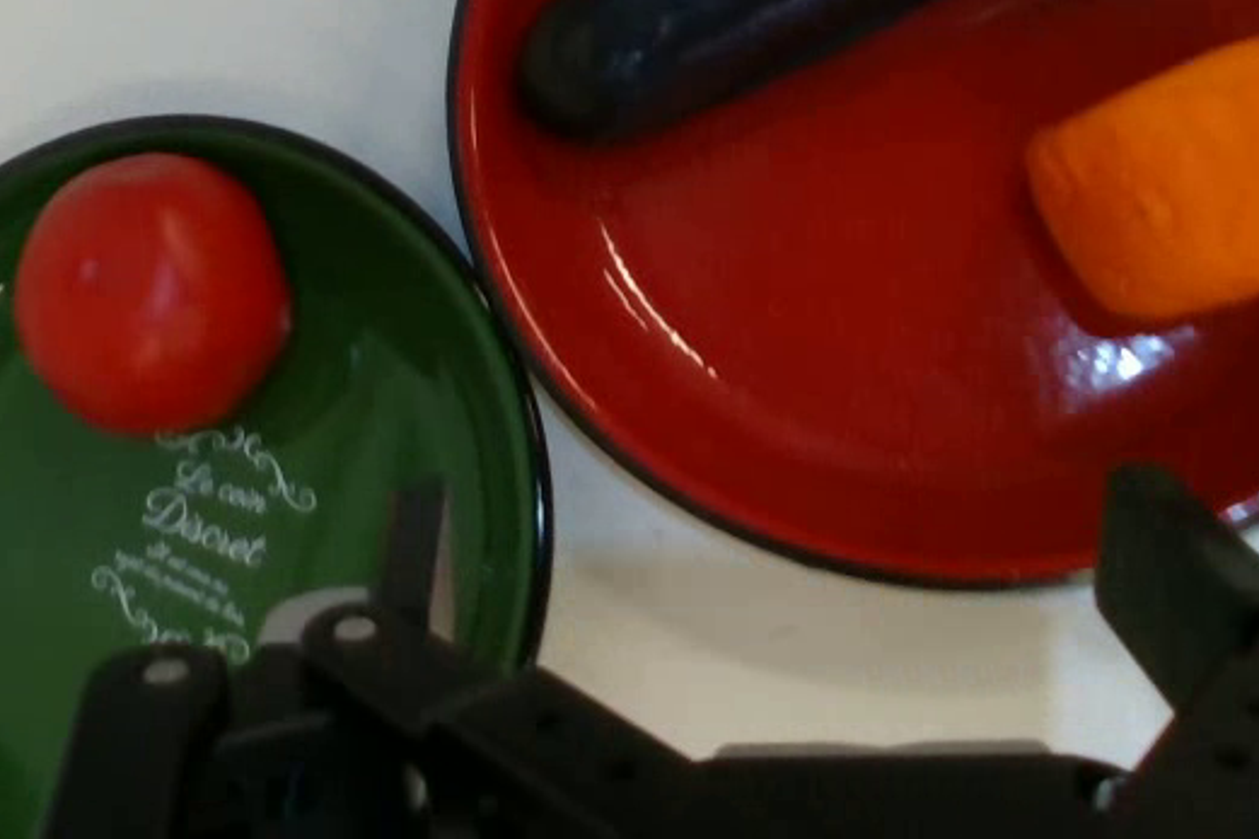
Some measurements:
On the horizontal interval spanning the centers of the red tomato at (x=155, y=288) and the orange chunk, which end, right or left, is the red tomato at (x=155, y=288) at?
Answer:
left
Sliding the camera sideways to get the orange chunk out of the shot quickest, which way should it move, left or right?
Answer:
left
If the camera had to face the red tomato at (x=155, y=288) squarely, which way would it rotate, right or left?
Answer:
left
